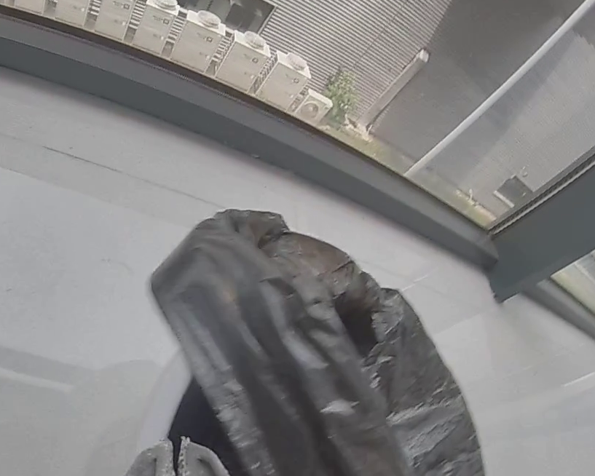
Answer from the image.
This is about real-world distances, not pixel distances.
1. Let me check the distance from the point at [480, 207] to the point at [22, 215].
approx 984 mm
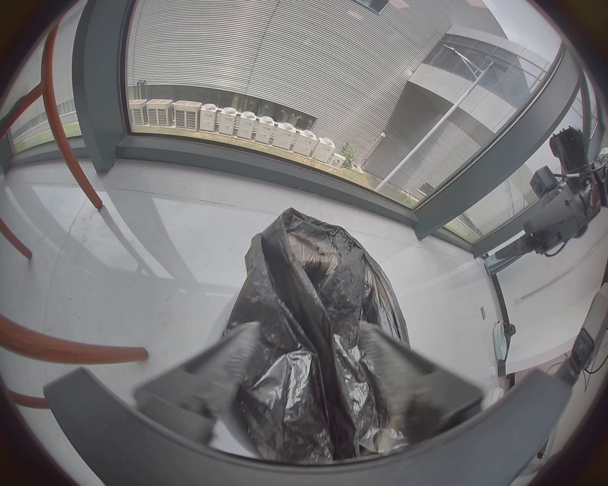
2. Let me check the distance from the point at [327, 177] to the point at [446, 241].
approx 1182 mm
